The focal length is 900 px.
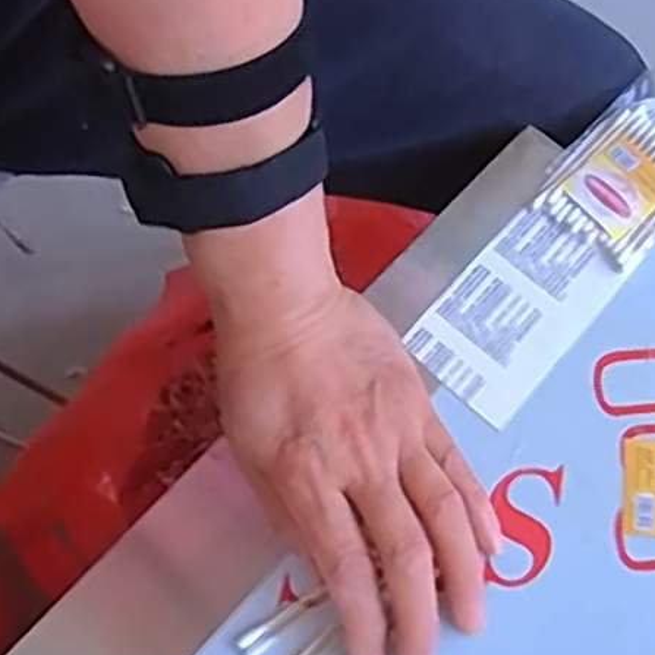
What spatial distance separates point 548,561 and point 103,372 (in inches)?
15.28

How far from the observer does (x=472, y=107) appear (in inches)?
17.53

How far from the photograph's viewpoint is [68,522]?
66.2 centimetres

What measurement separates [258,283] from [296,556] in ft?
0.373

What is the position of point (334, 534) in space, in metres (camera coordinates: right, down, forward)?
(0.005, 0.076, 0.351)

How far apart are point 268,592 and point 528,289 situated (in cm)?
16.8

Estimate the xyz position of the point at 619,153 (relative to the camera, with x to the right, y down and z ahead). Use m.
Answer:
(0.141, -0.084, 0.412)

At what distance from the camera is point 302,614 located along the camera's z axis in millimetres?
381

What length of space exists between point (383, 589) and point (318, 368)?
0.290 ft

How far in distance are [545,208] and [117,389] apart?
365 mm

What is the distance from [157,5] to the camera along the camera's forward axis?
0.271 metres

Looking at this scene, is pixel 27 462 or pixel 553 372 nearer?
pixel 553 372

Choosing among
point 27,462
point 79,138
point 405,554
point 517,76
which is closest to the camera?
point 405,554

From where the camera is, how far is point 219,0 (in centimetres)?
27.0

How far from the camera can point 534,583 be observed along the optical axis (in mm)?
368

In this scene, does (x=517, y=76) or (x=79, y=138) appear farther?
(x=79, y=138)

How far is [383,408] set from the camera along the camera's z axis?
0.370 m

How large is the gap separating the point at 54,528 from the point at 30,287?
0.409m

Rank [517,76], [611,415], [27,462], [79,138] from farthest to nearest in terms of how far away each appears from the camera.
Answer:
[27,462] > [79,138] > [517,76] > [611,415]

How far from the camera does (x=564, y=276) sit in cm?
40.3

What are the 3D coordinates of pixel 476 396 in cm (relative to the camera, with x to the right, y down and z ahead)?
(6.7, 3.0, 39.4)

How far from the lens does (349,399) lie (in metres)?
0.367
